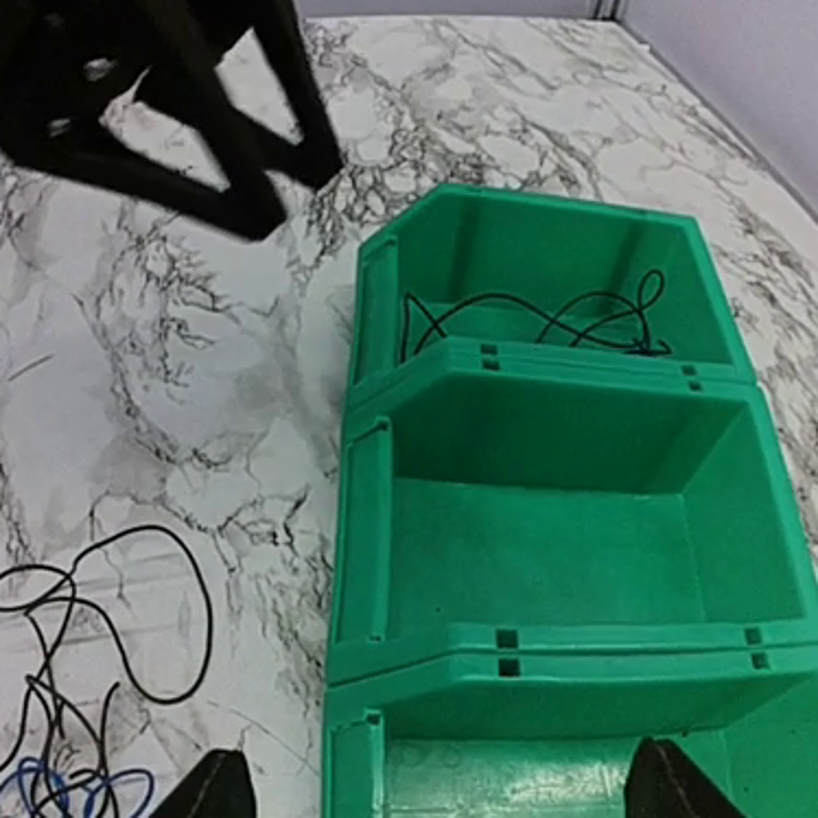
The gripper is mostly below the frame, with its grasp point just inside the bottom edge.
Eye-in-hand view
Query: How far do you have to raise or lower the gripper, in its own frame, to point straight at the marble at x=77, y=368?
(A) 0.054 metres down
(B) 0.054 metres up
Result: (A) 0.054 metres down
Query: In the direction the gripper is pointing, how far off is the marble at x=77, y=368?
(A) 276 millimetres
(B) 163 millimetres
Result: (A) 276 millimetres
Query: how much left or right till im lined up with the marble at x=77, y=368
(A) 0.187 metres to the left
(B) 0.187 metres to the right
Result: (A) 0.187 metres to the left
